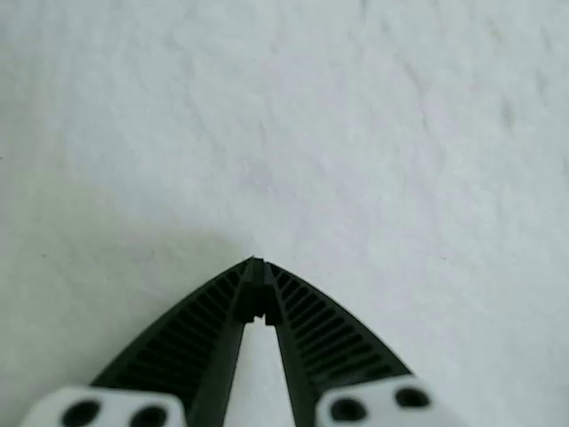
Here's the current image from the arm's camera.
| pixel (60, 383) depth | 12.6 cm |
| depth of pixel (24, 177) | 13.2 cm |
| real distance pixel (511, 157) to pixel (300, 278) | 8.6 cm |
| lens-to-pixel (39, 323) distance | 12.8 cm |
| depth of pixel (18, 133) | 13.3 cm |
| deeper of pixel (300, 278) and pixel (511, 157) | pixel (511, 157) |
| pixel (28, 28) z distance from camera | 13.7 cm |
